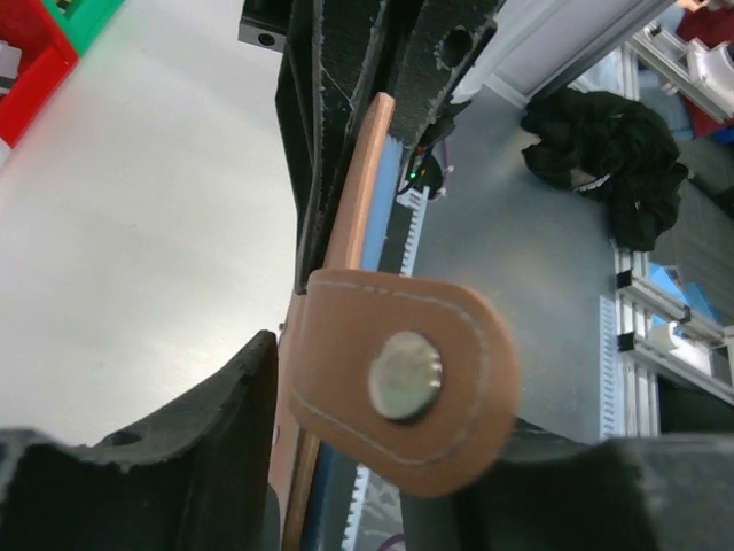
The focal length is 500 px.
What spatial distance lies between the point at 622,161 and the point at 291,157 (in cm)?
80.9

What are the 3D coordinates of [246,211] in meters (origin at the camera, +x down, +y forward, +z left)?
(-0.068, 0.525, 0.130)

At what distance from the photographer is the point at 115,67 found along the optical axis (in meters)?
0.502

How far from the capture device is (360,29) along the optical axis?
121 mm

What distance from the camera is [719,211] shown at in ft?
10.495

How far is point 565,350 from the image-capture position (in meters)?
0.711

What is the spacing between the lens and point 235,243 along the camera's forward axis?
0.507 meters

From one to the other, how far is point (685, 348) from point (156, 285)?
0.837 meters

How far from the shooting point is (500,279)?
2.269 feet

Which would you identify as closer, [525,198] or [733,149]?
[525,198]

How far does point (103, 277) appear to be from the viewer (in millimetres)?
429

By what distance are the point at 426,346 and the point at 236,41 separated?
0.632 metres

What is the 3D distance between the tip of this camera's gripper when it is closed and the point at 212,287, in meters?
0.359

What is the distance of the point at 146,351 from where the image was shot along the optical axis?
427 mm

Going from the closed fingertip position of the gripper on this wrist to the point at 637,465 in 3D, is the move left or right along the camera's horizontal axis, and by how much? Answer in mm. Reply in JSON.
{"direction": "right", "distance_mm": 29}

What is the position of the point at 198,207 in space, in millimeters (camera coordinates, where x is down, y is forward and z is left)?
(-70, 499, 173)

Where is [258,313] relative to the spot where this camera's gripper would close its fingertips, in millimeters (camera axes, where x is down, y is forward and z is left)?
(20, 346, 99)

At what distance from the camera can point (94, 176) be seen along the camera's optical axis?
454 mm

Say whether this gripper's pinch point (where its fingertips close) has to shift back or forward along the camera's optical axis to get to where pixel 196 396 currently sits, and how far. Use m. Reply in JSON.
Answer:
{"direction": "back", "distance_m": 0.055}

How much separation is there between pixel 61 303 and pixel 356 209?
39.3 cm

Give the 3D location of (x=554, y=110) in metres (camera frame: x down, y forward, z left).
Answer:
(-0.265, 0.812, -0.299)

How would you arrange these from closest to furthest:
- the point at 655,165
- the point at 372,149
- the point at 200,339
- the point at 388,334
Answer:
the point at 388,334 → the point at 372,149 → the point at 200,339 → the point at 655,165

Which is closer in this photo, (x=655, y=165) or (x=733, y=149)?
(x=655, y=165)

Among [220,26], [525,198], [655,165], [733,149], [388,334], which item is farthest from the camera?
[733,149]

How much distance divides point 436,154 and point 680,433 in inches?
21.97

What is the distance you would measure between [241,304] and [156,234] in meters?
0.106
